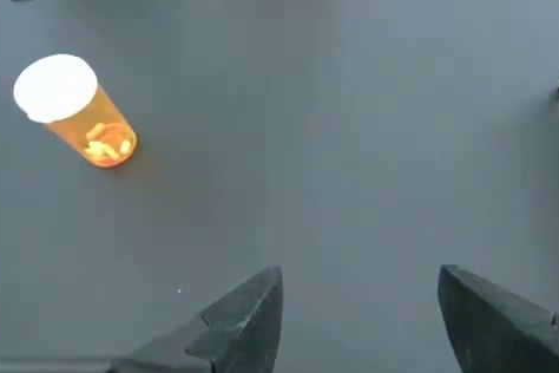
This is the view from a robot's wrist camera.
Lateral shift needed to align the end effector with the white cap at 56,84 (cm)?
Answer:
left by 17.3 cm
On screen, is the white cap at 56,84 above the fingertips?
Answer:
yes
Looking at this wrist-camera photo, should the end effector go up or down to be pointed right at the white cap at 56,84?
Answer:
up
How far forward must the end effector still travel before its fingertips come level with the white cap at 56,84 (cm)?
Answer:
14.5 cm
